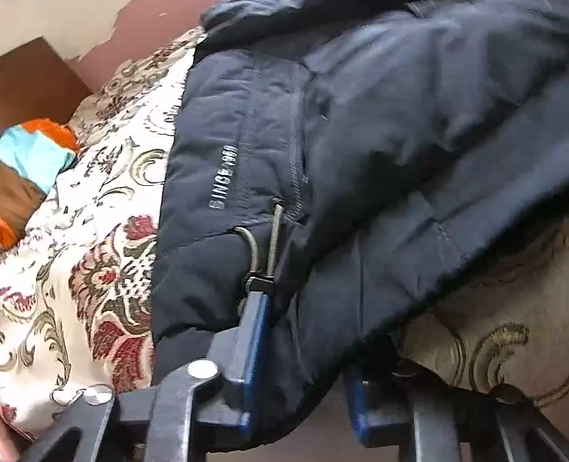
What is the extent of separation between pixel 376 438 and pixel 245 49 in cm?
33.8

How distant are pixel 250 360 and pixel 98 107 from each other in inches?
53.81

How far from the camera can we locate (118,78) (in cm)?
121.0

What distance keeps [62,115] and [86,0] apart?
21.43 inches

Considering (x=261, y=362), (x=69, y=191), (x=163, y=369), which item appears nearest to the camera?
(x=261, y=362)

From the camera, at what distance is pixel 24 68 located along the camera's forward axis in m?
0.99

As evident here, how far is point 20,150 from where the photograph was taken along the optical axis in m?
0.75

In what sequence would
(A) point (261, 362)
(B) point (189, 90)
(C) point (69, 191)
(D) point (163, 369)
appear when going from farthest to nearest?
1. (C) point (69, 191)
2. (B) point (189, 90)
3. (D) point (163, 369)
4. (A) point (261, 362)

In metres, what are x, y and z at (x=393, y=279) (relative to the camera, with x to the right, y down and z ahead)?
(0.031, 0.014, 0.098)

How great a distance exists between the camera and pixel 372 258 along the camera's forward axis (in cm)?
10.6

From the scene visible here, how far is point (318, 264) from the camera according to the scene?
12.2cm

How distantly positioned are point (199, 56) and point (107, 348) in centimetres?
30.0

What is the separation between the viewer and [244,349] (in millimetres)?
91

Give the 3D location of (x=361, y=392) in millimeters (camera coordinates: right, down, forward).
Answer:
(19, 40, 79)

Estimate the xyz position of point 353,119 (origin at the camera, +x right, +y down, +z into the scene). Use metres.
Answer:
(0.027, -0.044, 0.133)

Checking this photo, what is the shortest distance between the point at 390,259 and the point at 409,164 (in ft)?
0.11

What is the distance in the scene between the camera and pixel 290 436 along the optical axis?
0.13 metres

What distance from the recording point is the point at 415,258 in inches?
3.78

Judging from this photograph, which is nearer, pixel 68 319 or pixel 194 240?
pixel 194 240

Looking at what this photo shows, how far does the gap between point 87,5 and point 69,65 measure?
1.004 ft

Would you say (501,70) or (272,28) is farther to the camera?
(272,28)

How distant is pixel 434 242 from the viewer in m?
0.10

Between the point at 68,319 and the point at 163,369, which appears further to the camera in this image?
the point at 68,319
